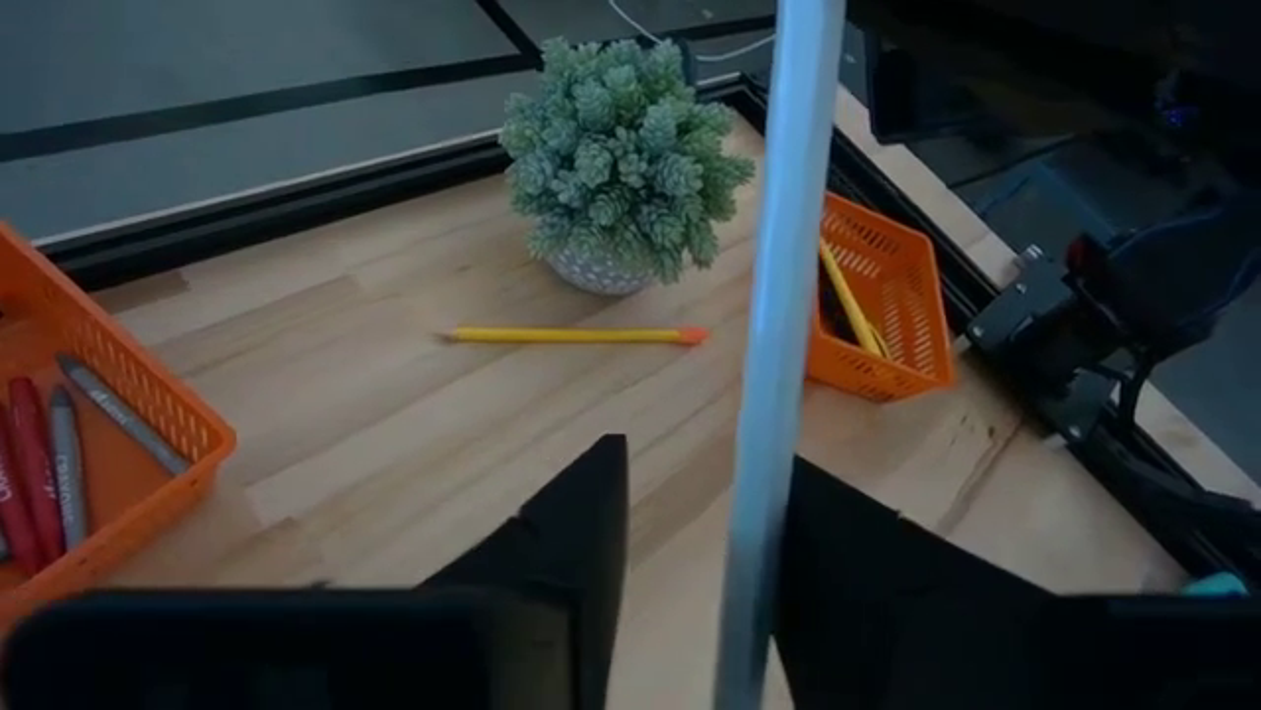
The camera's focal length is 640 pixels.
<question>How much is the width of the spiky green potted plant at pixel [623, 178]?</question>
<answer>Roughly 12.4cm.</answer>
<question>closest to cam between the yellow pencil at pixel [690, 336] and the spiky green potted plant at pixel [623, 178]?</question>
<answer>The spiky green potted plant.</answer>
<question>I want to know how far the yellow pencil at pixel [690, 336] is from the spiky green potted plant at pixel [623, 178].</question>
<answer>Roughly 13.7cm.</answer>
